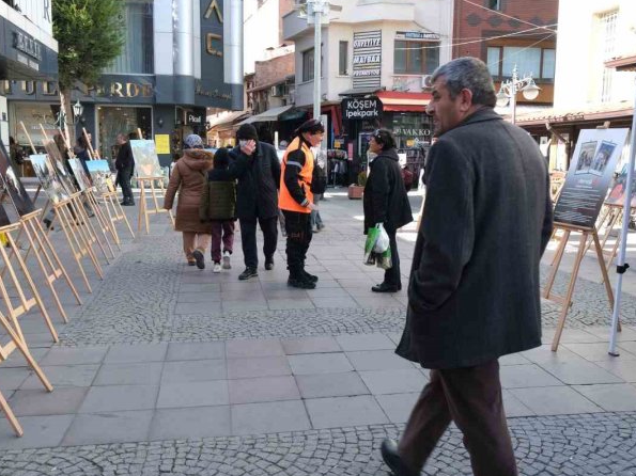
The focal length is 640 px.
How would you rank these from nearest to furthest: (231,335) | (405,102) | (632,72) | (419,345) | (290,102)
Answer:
(419,345) < (231,335) < (632,72) < (405,102) < (290,102)

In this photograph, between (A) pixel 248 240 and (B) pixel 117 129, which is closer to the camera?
(A) pixel 248 240

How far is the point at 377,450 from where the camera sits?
3.38m

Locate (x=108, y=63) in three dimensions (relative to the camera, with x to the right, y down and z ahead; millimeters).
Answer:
(-7307, -6098, 22726)

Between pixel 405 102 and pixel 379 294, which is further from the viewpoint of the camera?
pixel 405 102

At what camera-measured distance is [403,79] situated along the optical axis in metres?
26.8

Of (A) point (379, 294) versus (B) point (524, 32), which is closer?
(A) point (379, 294)

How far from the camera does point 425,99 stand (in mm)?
25532

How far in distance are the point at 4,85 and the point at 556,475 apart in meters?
20.9

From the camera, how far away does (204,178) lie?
8.25m

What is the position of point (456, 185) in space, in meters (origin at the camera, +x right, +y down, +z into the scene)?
(0.49, -0.19, 2.26)

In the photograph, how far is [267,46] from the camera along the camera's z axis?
52708 mm

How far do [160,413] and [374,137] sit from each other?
12.7ft

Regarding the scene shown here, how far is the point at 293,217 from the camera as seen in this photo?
7109mm

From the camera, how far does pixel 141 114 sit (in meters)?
28.2

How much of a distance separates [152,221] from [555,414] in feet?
36.9

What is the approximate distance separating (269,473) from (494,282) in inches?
60.8

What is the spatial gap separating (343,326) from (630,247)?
7209mm

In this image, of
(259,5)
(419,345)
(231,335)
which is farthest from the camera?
(259,5)

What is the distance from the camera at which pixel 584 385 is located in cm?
433

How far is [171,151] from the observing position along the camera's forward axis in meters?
27.5

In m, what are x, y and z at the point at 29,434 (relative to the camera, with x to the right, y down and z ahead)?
(-1.58, 1.08, 3.56)

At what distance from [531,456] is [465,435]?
1.07m
